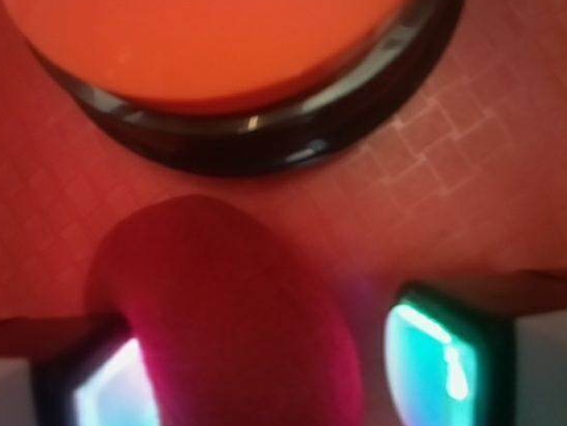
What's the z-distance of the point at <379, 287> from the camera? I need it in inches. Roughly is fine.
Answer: Around 3 in.
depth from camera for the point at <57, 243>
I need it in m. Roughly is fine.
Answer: 0.08 m from the camera.
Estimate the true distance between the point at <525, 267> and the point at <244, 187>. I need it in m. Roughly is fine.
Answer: Approximately 0.06 m.
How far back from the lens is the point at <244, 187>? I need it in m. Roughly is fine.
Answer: Close to 0.08 m.
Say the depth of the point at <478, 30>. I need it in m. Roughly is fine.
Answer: The point at <478, 30> sits about 0.07 m away.
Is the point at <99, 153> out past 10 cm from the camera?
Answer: no
